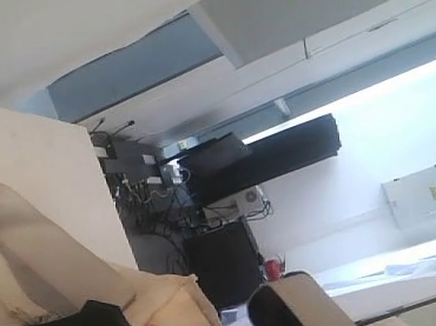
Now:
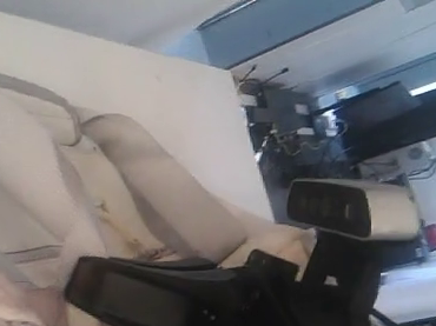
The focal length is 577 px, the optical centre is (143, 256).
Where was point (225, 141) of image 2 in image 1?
[87, 196]
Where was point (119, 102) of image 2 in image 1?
out of view
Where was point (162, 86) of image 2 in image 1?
[18, 143]
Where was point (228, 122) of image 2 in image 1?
[88, 177]
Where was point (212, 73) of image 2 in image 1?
[67, 128]
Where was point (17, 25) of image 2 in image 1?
out of view
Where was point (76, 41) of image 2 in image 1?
out of view
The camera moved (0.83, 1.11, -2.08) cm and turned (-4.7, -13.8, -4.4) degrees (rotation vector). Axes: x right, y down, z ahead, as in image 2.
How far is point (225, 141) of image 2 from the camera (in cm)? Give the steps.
Same point in image 1: (87, 196)
Lens distortion: small
With the camera's turn undone = (87, 196) rotated by (4.7, 13.8, 4.4) degrees = (234, 148)
Shift in x = 234 - 225 = 9 px, too small to triangulate
Depth ≈ 72.6 cm
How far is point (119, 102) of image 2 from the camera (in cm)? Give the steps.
Same point in image 1: out of view, so can't triangulate
Depth ≈ 54.3 cm
